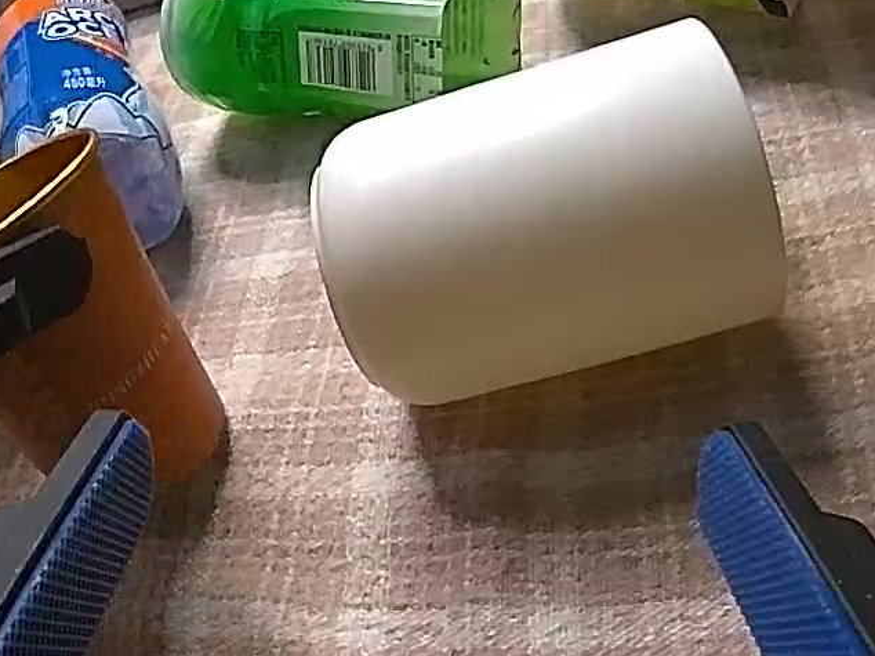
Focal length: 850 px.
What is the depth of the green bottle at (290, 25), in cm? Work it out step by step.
Real size ≈ 12.1 cm
Opposite edges: (162, 19), (518, 37)
Size in pixels = √((518 − 162)² + (37 − 19)²) = 356 px
Depth = focal length × real size / size in pixels = 850 × 12.1 / 356 = 28.9 cm
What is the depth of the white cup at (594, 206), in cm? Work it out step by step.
Real size ≈ 9.2 cm
Opposite edges: (326, 284), (763, 158)
Size in pixels = √((763 − 326)² + (284 − 158)²) = 455 px
Depth = focal length × real size / size in pixels = 850 × 9.2 / 455 = 17.2 cm
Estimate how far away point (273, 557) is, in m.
0.195
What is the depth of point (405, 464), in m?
0.203
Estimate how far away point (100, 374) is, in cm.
17.8
